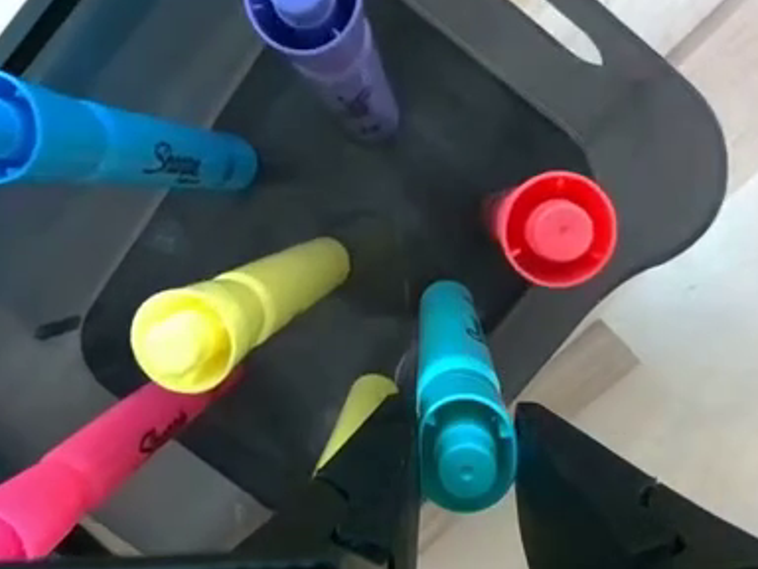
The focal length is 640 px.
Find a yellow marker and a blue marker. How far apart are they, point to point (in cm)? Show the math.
Yellow marker: pixel (202, 323), depth ≈ 10.9 cm
Blue marker: pixel (464, 419), depth ≈ 9.9 cm
Difference in the image plane ≈ 4.6 cm
Depth difference = 10.9 - 9.9 = 1.0 cm
Distance = √(difference in the image plane² + depth difference²) = √(4.6² + 1.0²) = 4.7 cm
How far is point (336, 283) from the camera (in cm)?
20.8
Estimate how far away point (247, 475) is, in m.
0.245
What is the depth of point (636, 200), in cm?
16.3
